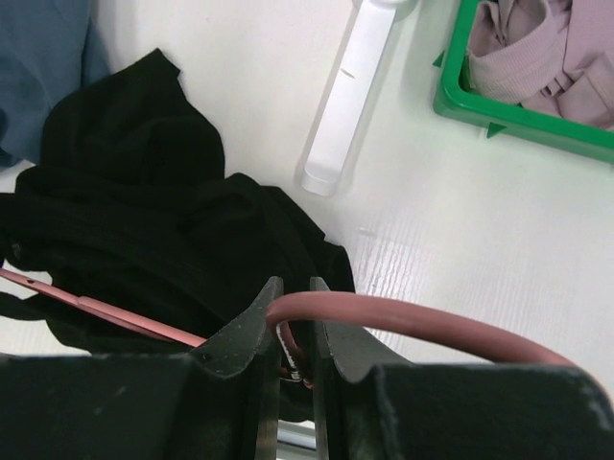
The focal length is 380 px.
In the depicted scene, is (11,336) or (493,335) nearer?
(493,335)

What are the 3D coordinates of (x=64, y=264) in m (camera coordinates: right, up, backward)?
(-0.160, -0.021, -0.246)

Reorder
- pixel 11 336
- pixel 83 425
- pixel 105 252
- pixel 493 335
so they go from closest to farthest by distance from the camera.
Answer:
pixel 83 425
pixel 493 335
pixel 105 252
pixel 11 336

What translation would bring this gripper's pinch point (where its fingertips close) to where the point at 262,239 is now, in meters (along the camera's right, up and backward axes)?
(-0.026, 0.016, -0.100)

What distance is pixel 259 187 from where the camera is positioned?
0.248 m

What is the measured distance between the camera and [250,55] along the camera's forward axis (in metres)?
0.315

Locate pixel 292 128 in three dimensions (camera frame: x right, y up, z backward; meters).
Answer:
(-0.012, 0.088, -0.316)

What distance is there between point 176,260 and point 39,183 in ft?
0.391

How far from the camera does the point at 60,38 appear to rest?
0.872ft

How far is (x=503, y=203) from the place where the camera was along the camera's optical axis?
0.322 m

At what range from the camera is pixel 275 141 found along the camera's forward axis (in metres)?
0.315

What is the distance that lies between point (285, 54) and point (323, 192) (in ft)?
0.408

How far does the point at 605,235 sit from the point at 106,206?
0.400m

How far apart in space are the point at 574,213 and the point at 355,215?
19.2 centimetres

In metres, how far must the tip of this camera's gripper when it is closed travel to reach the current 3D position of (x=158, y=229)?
0.130

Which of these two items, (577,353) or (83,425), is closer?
(83,425)

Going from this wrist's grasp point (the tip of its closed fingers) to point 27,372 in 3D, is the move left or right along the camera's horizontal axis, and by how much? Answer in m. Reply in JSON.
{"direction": "left", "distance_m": 0.021}

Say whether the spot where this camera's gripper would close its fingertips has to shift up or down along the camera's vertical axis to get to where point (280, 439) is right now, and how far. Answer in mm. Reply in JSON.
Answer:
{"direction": "down", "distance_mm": 157}

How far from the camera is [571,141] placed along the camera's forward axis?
272 millimetres

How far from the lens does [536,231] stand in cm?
32.3

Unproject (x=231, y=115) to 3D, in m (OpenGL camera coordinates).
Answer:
(-0.063, 0.099, -0.314)

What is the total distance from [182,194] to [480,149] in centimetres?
24.7

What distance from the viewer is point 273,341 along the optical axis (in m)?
0.091

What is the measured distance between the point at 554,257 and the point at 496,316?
0.072 m

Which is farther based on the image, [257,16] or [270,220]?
[257,16]

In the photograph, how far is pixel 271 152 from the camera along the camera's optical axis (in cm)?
31.5

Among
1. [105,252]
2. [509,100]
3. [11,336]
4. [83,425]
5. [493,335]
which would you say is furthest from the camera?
[11,336]
